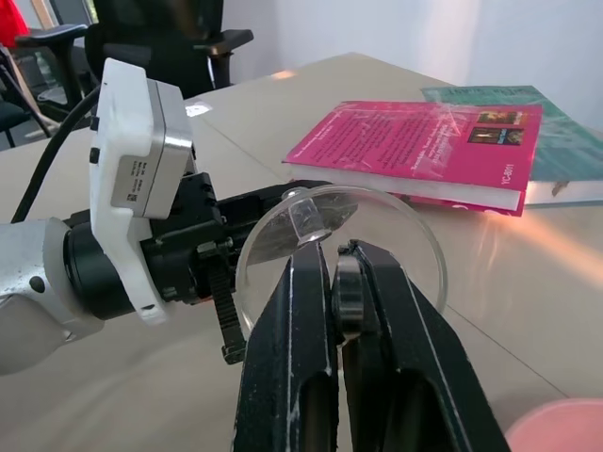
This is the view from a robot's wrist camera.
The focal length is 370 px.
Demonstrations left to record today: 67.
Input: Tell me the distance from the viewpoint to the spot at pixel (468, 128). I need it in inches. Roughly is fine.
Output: 15 inches
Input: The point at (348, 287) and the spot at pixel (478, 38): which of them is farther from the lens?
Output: The spot at pixel (478, 38)
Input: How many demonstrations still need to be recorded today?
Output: 67 demonstrations
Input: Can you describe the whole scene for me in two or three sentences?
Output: A robot arm with a white camera-like unit mounted on it reaches in from the left over a pale tabletop, beside a clear round item. Dark gripper fingers come up from the bottom of the photo, with a pink book and a teal one lying behind them. Part of a pink rounded object shows at the lower right, and a black office chair stands in the background.
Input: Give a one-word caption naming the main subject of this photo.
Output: Robotics
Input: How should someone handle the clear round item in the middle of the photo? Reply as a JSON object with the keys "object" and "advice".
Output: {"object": "clear round item", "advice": "Hold it gently by the rim and avoid squeezing it hard, since it may crack or bend."}
